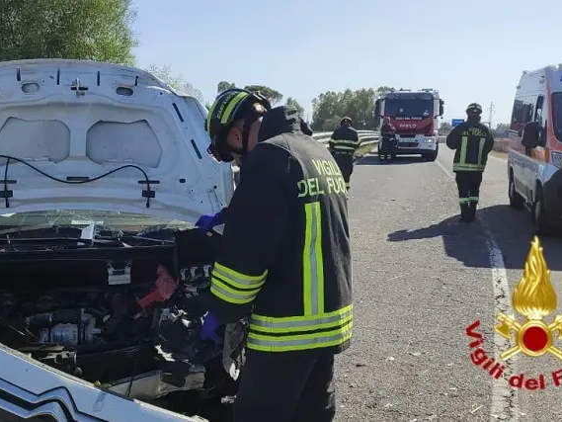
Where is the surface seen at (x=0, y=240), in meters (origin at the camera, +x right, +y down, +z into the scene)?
(-1.60, 0.17, 3.93)

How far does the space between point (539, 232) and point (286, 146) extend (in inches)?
329

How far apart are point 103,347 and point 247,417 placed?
1.03 meters

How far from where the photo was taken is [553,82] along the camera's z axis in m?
9.95

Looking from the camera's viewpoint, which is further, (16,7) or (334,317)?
(16,7)

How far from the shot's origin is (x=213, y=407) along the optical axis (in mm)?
3110

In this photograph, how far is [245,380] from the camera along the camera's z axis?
2508 mm

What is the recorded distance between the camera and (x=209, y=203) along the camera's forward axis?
3.86 metres

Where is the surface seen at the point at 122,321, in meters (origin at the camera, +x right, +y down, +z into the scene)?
(-0.83, 0.58, 3.62)

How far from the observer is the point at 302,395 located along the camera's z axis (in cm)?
265

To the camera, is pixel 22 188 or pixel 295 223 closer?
pixel 295 223

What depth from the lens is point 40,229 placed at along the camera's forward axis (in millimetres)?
4294

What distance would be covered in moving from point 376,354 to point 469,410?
100 cm

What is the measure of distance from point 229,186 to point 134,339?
1.01 meters

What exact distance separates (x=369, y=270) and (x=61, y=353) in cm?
512

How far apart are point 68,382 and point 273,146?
1.05m

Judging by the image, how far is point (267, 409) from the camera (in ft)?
8.11

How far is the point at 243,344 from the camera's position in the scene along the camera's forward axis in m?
2.90

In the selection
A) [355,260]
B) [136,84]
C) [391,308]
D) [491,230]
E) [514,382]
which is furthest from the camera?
[491,230]

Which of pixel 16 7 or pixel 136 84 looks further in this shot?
pixel 16 7

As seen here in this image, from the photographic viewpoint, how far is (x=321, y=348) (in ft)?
8.24

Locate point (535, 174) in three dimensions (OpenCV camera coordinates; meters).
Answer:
(3.73, -0.53, 10.24)

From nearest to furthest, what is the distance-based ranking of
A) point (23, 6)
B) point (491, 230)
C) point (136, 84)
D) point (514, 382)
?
1. point (136, 84)
2. point (514, 382)
3. point (491, 230)
4. point (23, 6)
